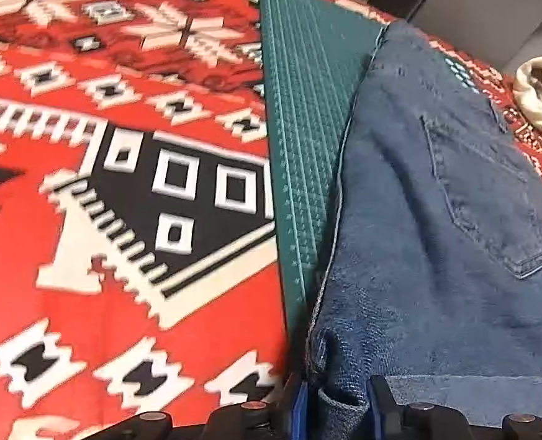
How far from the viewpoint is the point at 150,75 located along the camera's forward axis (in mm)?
283

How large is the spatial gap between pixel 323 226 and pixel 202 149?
81 mm

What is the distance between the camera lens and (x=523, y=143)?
1.579ft

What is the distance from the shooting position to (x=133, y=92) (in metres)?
0.266

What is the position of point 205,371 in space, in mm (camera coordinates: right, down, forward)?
(-27, 59, 175)

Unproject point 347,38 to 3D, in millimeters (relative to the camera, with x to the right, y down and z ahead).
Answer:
(73, -189, 447)

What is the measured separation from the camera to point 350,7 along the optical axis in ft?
1.720

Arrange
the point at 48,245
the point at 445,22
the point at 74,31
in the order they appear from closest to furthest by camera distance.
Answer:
1. the point at 48,245
2. the point at 74,31
3. the point at 445,22

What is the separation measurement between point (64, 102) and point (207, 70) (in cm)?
10.8

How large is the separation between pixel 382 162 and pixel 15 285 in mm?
219

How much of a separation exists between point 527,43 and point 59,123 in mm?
2008

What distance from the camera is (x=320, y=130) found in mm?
311

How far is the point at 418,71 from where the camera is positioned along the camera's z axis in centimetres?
39.0

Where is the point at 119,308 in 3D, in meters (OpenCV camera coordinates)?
(-0.062, 0.034, 0.179)

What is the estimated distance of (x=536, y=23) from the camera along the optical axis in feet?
5.034

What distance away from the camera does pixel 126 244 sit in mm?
199

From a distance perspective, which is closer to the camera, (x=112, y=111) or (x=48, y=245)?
(x=48, y=245)

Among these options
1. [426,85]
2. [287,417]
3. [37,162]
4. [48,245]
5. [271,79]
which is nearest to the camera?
[287,417]

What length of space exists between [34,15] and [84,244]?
0.678 feet

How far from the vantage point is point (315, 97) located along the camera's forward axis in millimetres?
337

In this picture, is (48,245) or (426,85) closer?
(48,245)

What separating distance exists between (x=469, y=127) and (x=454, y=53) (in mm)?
284

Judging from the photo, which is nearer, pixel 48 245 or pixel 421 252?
pixel 48 245
